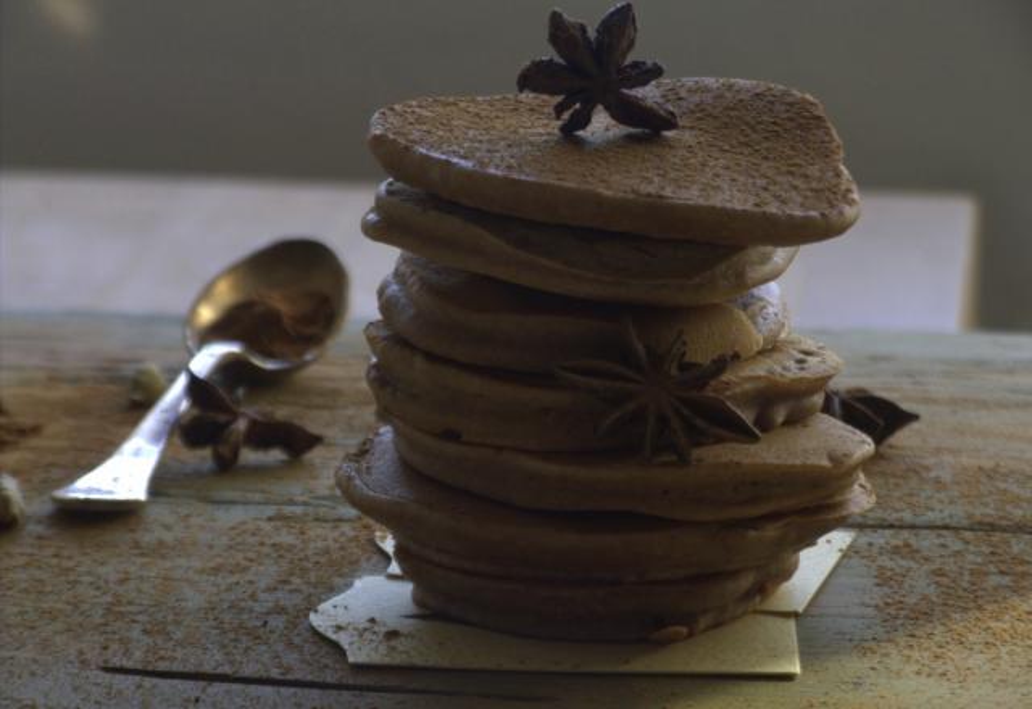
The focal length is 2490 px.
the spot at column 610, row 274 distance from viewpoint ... 0.37 meters
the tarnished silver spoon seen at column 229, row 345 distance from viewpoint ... 0.52 meters
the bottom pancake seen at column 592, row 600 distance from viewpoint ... 0.39 meters
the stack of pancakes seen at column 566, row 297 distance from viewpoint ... 0.38 meters
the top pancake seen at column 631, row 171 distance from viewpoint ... 0.37 meters
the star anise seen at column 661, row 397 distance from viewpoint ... 0.38 meters
